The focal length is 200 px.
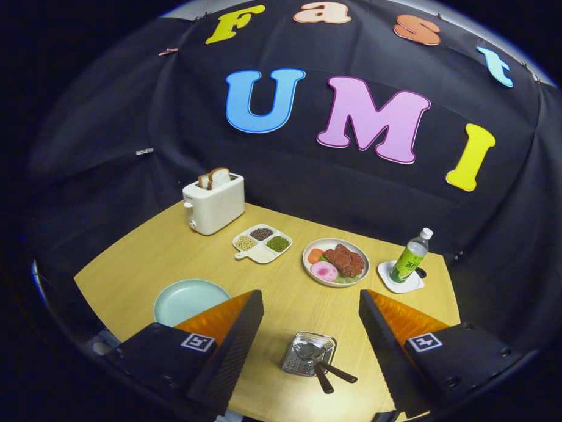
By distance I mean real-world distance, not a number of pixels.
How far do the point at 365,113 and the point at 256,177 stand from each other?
0.497 m

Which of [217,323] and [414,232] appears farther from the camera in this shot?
[414,232]

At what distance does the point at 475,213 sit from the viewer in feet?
1.624

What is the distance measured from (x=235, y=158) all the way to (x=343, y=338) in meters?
0.794

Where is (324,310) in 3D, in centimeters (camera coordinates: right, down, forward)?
(9.3, 26.6, 40.4)

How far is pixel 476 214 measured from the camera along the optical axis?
19.44 inches

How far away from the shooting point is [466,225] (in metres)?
0.534

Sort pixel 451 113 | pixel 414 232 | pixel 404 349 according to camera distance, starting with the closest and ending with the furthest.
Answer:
pixel 404 349 < pixel 451 113 < pixel 414 232

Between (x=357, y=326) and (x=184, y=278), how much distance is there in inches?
17.91

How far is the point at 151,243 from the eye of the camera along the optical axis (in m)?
0.584

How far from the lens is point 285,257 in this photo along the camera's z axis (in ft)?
1.920

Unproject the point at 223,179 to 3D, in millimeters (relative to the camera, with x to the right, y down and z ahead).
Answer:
(-201, -125, 667)

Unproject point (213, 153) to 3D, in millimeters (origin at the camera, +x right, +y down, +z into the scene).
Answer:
(-312, -291, 832)

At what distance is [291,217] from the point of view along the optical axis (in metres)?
0.800

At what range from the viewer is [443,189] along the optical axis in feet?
1.716

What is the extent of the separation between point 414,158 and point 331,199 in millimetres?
347

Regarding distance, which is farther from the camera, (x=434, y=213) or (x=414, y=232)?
(x=414, y=232)

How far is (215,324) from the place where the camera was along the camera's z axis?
0.303 ft

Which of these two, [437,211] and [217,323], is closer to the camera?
[217,323]

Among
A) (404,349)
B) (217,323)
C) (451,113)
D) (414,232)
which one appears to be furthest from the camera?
(414,232)

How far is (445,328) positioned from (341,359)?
35.0 centimetres

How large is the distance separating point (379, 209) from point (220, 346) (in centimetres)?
71.6

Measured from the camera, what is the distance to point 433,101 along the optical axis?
39.4cm
